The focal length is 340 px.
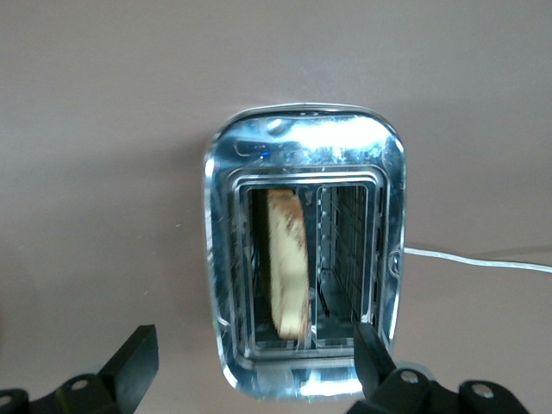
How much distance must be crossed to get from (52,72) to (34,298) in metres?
0.300

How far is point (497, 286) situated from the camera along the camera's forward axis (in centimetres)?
46.8

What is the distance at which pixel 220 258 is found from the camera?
25.3 centimetres

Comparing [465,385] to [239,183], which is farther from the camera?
[239,183]

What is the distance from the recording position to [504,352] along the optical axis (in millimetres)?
496

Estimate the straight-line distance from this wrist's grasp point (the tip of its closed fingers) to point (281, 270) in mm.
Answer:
68

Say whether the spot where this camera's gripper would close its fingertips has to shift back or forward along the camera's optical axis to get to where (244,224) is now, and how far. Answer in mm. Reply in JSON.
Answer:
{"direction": "forward", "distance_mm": 88}

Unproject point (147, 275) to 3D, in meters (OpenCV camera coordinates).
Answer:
(-0.177, 0.091, 0.450)

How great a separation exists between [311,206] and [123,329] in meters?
0.369

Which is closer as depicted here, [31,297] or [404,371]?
[404,371]

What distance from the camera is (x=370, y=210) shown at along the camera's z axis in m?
0.252

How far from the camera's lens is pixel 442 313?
18.75 inches

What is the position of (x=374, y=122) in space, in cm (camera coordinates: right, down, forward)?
(6.8, -6.0, 23.4)

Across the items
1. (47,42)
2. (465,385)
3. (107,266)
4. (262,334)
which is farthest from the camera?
(107,266)

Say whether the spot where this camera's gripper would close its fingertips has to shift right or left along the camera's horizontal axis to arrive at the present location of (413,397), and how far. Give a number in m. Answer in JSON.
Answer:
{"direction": "right", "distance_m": 0.050}

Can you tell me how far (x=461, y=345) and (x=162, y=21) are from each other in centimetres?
59.0

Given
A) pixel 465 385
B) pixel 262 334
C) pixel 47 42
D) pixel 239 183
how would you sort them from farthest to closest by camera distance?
pixel 47 42 > pixel 262 334 > pixel 239 183 > pixel 465 385

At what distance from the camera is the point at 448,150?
0.418 metres

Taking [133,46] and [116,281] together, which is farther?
[116,281]

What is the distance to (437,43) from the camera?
386mm

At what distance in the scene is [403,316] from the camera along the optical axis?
476mm

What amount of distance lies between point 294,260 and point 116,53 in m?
0.328

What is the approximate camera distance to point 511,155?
421 mm

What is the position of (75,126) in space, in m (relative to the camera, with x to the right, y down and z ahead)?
(-0.244, -0.099, 0.399)

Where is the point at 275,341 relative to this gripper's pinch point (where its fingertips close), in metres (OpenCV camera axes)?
(0.009, 0.056, 0.124)

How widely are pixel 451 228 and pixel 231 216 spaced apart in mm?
332

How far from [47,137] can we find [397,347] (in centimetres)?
54.7
